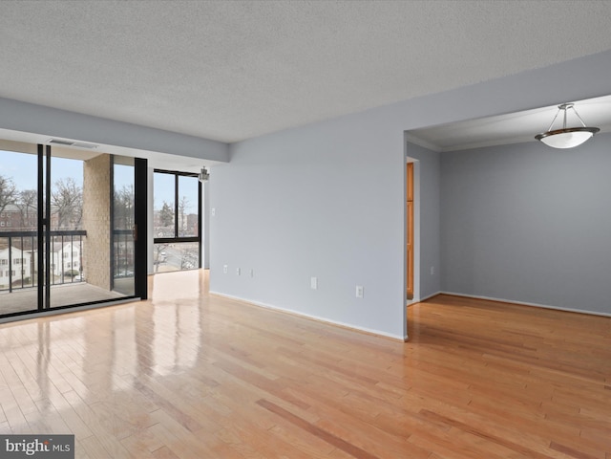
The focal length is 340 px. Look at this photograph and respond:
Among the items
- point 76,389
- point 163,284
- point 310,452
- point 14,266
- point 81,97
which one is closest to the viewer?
point 310,452

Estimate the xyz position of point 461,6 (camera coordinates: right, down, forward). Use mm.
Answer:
(885, -1264, 1920)

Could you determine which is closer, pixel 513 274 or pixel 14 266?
pixel 14 266

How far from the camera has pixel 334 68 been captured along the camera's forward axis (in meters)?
2.71

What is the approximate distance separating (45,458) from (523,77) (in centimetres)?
408

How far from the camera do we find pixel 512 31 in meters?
2.17

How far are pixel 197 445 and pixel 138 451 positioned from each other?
292 mm

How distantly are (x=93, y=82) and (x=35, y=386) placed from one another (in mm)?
2496

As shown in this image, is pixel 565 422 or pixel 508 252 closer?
pixel 565 422

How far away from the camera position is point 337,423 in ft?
6.73

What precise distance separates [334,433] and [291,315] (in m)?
2.50

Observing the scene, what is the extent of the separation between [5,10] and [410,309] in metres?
4.88

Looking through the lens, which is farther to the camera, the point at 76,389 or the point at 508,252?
the point at 508,252

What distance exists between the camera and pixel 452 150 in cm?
562

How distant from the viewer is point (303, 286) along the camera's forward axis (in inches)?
172

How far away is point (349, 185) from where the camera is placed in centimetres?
390

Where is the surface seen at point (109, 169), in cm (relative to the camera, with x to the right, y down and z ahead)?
(-290, -88, 501)

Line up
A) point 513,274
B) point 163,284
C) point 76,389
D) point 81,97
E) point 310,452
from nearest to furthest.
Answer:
1. point 310,452
2. point 76,389
3. point 81,97
4. point 513,274
5. point 163,284

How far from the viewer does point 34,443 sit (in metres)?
1.86

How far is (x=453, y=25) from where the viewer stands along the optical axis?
6.93ft

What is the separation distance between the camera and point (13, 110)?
3424 mm

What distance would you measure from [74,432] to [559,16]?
372 cm

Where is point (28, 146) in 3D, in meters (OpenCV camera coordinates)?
(-3.41, -1.02, 4.17)
